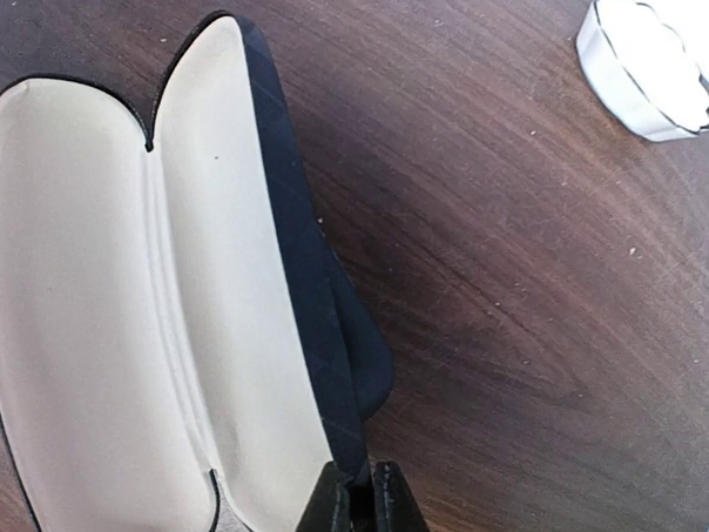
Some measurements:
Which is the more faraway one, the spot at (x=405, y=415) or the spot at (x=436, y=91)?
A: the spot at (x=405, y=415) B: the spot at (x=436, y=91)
B
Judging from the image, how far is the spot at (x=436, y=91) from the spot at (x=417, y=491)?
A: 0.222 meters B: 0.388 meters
A
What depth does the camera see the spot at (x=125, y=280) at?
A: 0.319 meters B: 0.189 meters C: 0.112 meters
C
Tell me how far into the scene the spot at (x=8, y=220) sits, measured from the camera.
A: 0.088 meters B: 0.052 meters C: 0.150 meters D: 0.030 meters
A
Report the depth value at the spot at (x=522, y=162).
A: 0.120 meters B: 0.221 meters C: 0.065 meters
B
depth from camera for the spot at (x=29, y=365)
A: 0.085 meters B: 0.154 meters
A
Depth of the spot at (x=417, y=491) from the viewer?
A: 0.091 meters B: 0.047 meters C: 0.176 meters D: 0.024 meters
C
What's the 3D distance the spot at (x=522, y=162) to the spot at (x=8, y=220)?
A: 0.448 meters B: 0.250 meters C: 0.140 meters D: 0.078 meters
B
